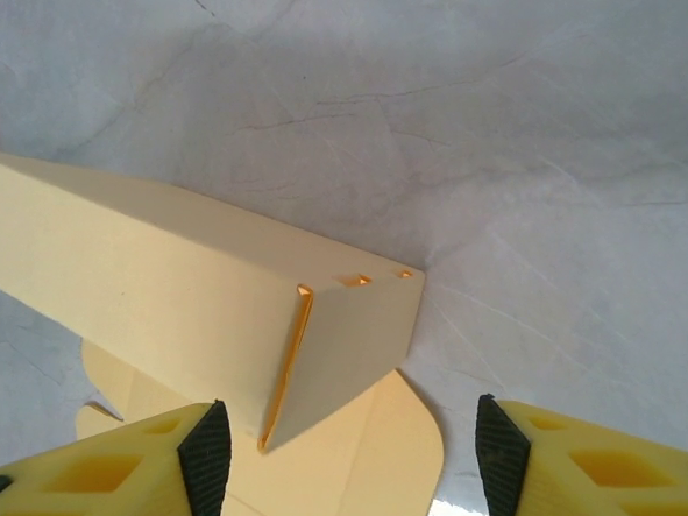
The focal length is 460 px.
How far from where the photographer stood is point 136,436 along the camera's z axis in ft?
0.243

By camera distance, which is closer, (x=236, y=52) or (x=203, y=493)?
(x=203, y=493)

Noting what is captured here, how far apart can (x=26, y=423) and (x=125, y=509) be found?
0.324m

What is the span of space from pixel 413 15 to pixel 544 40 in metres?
0.055

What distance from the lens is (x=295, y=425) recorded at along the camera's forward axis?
0.388 ft

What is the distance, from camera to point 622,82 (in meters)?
0.164

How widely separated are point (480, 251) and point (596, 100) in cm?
7.0

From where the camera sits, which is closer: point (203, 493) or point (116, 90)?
point (203, 493)

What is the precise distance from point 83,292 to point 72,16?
0.240 m

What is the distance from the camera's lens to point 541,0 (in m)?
0.174

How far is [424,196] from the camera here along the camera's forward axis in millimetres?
194

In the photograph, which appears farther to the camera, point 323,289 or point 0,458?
point 0,458

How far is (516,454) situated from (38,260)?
5.59 inches

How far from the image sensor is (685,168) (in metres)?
0.157

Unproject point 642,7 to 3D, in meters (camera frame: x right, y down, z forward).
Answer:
(0.107, -0.090, 0.161)

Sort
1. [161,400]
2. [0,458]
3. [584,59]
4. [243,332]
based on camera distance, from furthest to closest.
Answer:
[0,458] > [161,400] > [584,59] > [243,332]

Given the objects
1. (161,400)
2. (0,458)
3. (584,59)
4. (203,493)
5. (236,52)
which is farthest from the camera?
(0,458)

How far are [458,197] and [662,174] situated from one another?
0.236ft

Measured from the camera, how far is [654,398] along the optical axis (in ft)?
0.530

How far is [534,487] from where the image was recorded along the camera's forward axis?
65 mm

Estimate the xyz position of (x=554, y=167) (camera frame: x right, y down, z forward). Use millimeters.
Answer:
(81, -35, 173)

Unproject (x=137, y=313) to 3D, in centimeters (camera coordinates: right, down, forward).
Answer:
(-5.6, 1.5, 12.3)

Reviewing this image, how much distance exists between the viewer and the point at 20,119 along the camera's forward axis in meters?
0.304
